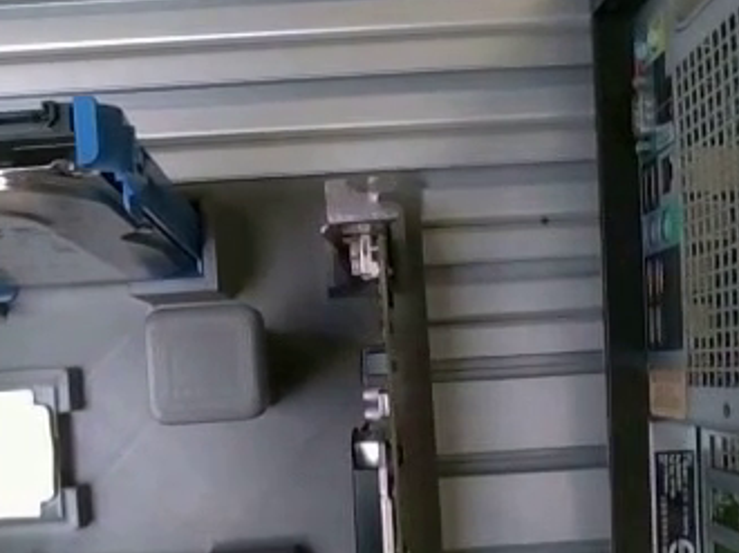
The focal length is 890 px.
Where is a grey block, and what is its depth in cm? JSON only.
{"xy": [204, 348], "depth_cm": 22.0}
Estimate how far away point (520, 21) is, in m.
0.362
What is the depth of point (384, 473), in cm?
28.5
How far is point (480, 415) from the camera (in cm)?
36.5
